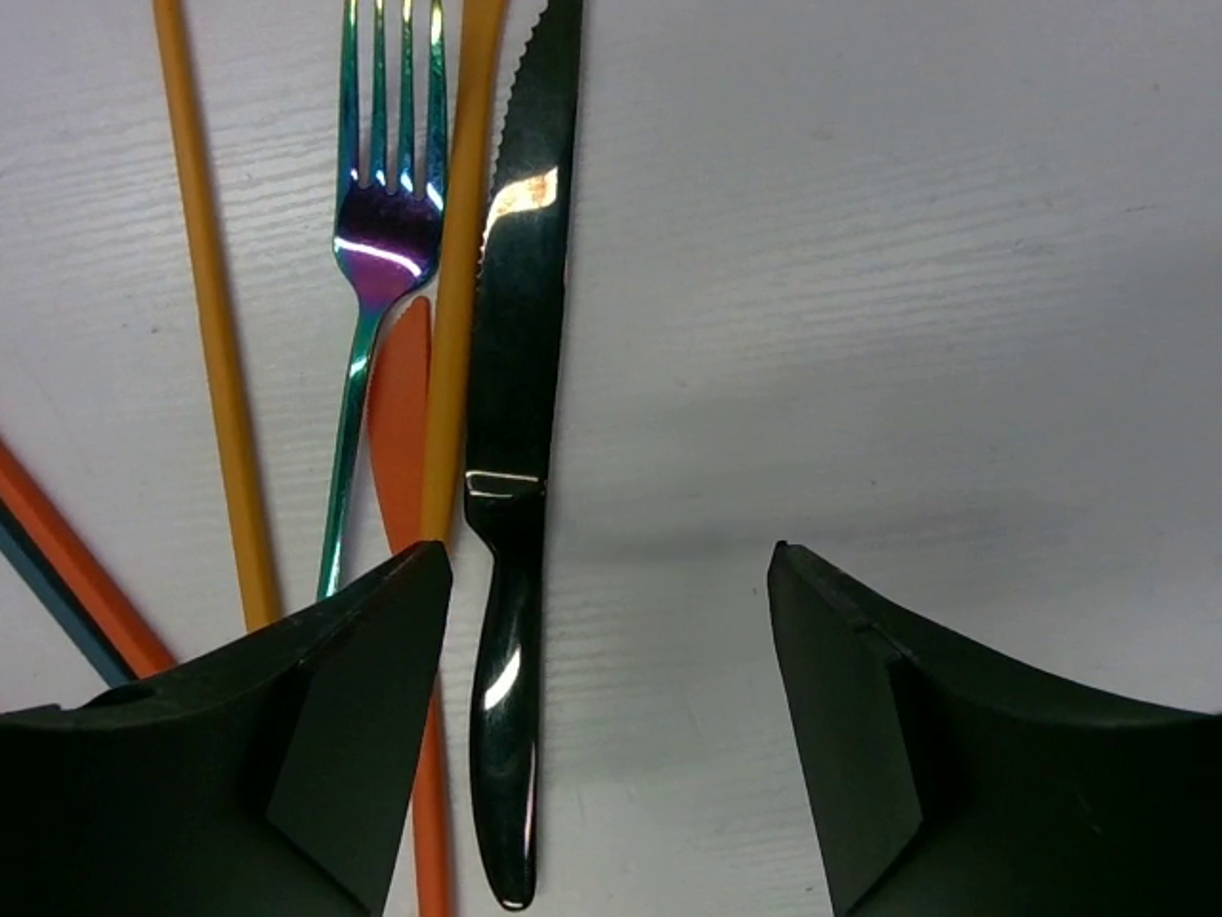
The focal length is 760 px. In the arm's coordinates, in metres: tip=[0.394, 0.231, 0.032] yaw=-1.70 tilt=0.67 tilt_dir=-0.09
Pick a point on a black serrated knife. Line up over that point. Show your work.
Black serrated knife: pixel (520, 295)
Going straight down, the gripper lands at: (609, 525)
Error right in the image ≈ -0.019 m
Error up in the image ≈ 0.052 m
Image right, in the arm's axes = (cos(yaw), sin(yaw)) = (cos(-1.70), sin(-1.70)) = (-0.129, -0.992)
Image up, in the arm's axes = (-sin(yaw), cos(yaw)) = (0.992, -0.129)
Move = error right · image right + error up · image up = -0.019 · (-0.129, -0.992) + 0.052 · (0.992, -0.129) = (0.054, 0.012) m
Goal = tip + move = (0.394, 0.231) + (0.054, 0.012) = (0.448, 0.243) m
Distance to move = √(0.054² + 0.012²) = 0.055 m
Lined up already (within 0.02 m)? 0.055 ≥ 0.02, so no
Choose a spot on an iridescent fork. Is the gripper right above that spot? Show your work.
Iridescent fork: pixel (388, 224)
Going straight down, the gripper lands at: (609, 525)
Error right in the image ≈ -0.047 m
Error up in the image ≈ 0.067 m
Image right, in the arm's axes = (cos(yaw), sin(yaw)) = (cos(-1.70), sin(-1.70)) = (-0.129, -0.992)
Image up, in the arm's axes = (-sin(yaw), cos(yaw)) = (0.992, -0.129)
Move = error right · image right + error up · image up = -0.047 · (-0.129, -0.992) + 0.067 · (0.992, -0.129) = (0.073, 0.038) m
Goal = tip + move = (0.394, 0.231) + (0.073, 0.038) = (0.467, 0.269) m
Distance to move = √(0.073² + 0.038²) = 0.082 m
Lined up (within 0.02 m)? 0.082 ≥ 0.02, so no
